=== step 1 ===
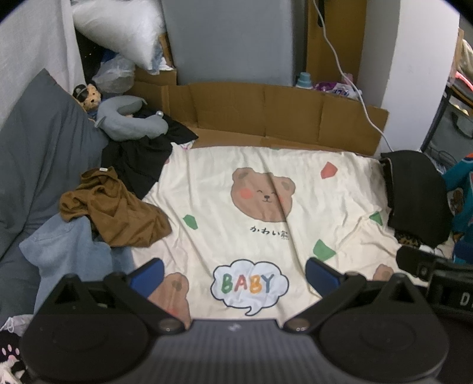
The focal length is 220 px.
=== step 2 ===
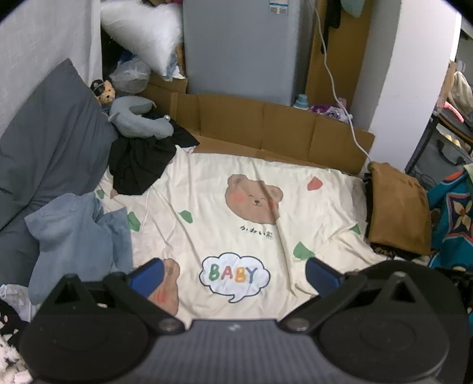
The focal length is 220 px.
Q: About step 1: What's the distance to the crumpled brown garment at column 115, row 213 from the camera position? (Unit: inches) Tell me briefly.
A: It's about 22.4 in away.
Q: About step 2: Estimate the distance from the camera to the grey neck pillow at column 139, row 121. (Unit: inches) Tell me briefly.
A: That's 27.8 in.
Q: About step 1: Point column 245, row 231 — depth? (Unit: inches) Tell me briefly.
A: It's about 22.8 in away.
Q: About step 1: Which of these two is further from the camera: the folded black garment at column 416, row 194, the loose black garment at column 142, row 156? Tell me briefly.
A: the loose black garment
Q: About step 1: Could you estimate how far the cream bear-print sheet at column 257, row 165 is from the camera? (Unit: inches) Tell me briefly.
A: Around 28.0 in.
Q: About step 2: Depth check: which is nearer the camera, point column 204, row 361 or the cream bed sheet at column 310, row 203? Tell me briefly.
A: Point column 204, row 361 is closest.
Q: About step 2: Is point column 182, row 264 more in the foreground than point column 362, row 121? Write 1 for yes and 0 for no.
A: 1
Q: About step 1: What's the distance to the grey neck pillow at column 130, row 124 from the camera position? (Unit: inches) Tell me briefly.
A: About 25.5 in.
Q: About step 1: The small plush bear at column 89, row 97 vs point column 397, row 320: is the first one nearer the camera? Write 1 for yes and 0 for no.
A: 0
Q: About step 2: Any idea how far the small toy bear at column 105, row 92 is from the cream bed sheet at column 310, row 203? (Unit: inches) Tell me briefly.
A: I get 36.3 in.
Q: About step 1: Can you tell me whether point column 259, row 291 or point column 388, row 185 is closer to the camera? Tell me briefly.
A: Pretty sure it's point column 259, row 291.
